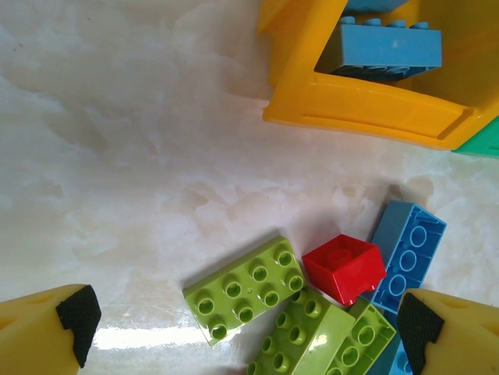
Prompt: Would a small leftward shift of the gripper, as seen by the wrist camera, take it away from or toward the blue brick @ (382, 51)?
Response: away from

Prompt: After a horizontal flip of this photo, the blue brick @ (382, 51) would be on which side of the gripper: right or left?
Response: left

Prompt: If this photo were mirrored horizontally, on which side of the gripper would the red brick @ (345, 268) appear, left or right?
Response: left

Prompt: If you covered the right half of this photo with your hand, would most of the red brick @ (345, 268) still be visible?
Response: no

